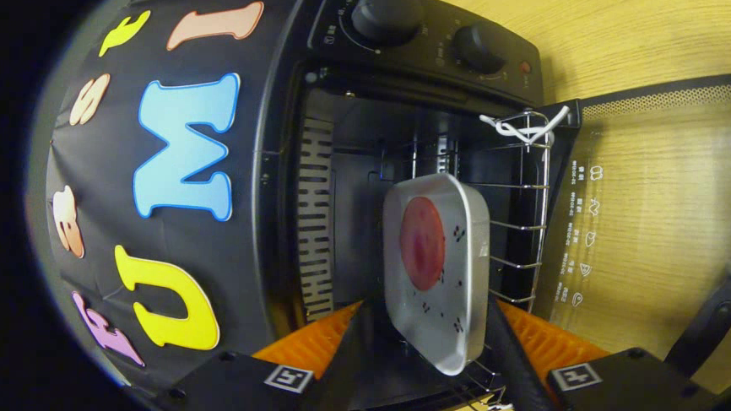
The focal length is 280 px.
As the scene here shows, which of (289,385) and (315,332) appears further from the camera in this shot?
(315,332)

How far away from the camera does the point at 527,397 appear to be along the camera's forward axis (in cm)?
5.4

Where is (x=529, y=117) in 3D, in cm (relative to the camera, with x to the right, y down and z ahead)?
(8.1, -5.2, 11.5)

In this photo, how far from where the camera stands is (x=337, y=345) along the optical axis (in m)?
0.103

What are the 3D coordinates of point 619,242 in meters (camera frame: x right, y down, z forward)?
(0.145, 0.027, 0.110)

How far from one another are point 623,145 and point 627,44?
0.083 m

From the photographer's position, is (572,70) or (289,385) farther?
(572,70)

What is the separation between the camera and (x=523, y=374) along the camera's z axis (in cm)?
6.6

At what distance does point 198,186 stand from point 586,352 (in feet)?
2.165

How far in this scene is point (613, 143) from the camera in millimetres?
110

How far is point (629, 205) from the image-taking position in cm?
10.4

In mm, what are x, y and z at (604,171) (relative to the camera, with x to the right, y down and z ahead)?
(140, -23, 118)

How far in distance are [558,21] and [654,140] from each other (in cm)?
13.5

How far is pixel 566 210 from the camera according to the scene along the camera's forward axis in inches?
5.74

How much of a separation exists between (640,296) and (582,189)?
90mm

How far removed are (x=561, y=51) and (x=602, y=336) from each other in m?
0.239

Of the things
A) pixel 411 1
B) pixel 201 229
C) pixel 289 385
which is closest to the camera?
pixel 289 385

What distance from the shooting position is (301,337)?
0.360 feet

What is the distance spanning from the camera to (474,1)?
0.219 m

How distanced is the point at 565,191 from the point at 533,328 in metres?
0.108

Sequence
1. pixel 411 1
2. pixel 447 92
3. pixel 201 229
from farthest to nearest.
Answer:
pixel 201 229
pixel 447 92
pixel 411 1

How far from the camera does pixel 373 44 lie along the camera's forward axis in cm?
10.1

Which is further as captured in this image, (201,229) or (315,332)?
(201,229)
